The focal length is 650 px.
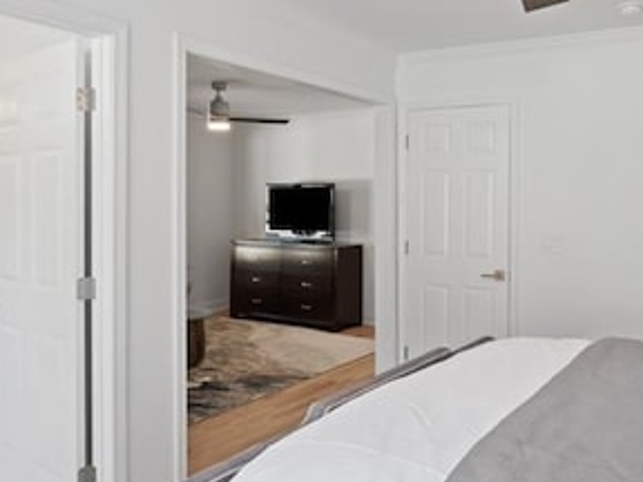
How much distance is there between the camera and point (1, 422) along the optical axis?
3343 mm

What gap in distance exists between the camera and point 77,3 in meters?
2.58

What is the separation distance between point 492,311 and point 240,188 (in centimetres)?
460

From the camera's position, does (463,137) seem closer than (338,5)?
No

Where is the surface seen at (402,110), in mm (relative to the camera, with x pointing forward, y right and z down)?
(4556, 597, -934)

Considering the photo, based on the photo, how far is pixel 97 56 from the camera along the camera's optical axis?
2749 mm

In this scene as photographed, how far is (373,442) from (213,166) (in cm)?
662

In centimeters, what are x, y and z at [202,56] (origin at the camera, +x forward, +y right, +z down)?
(307, -52, -85)

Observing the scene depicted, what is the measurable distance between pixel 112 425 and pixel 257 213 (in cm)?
540

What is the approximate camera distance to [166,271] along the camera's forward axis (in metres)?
2.97

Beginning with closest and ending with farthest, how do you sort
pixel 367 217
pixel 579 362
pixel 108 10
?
pixel 579 362, pixel 108 10, pixel 367 217

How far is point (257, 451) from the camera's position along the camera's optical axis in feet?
6.31

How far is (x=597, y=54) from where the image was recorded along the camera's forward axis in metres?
3.69

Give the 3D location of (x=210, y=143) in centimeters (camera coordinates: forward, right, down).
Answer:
(791, -122, -115)

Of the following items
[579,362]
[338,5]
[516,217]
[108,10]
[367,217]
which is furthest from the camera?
[367,217]

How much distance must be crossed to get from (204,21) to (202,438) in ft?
7.52

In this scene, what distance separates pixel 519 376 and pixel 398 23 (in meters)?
2.34

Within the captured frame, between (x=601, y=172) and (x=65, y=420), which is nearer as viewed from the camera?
(x=65, y=420)

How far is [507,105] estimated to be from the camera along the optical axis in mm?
4076

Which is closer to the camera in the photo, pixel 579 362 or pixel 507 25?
pixel 579 362

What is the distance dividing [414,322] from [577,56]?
214cm

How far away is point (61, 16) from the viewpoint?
2544 millimetres

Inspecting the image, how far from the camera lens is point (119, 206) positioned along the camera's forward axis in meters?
2.75
